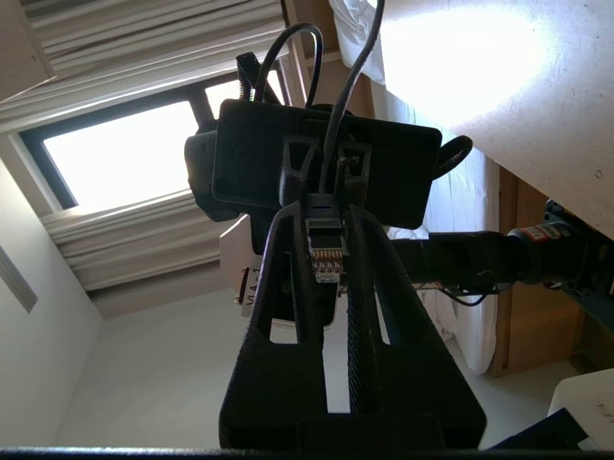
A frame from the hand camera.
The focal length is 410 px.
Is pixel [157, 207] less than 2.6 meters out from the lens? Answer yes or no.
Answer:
no
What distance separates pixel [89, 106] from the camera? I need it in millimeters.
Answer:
2909 millimeters
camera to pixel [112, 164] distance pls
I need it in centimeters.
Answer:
326.7 centimeters
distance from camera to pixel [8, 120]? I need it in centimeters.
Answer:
279.7 centimeters
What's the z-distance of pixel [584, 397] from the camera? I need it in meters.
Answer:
0.321 meters
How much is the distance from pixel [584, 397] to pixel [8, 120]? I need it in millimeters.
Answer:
3502 millimeters
